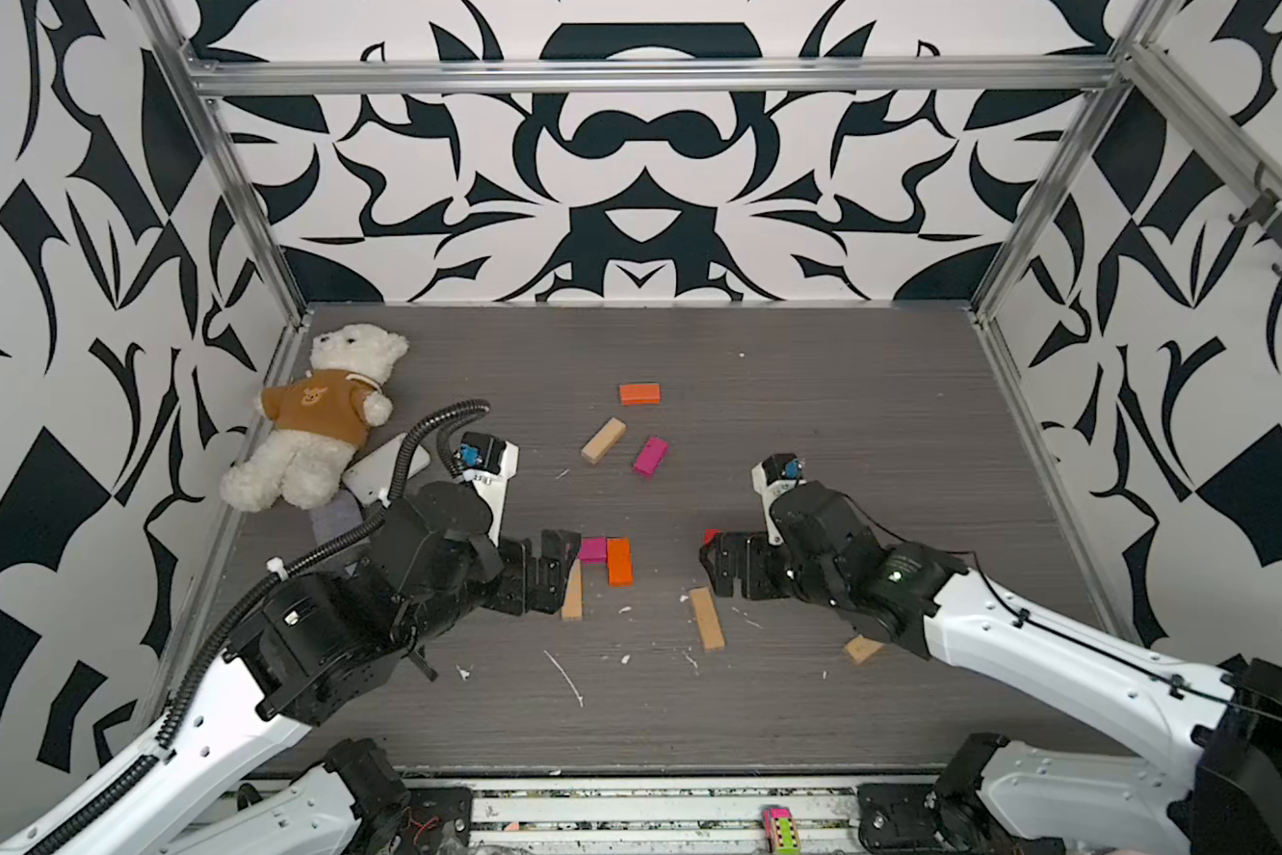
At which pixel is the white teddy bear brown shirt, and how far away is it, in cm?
(316, 417), 99.7 cm
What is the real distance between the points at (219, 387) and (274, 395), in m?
0.080
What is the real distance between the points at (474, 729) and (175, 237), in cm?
72.3
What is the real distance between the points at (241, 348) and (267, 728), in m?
0.819
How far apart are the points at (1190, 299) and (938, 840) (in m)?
0.665
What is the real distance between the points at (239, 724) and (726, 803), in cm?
54.3
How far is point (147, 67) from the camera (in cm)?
89.1
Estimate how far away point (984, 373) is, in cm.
118.4
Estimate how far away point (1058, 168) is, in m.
1.050
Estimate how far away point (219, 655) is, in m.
0.454
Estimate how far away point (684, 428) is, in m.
1.097
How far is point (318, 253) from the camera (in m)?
1.187
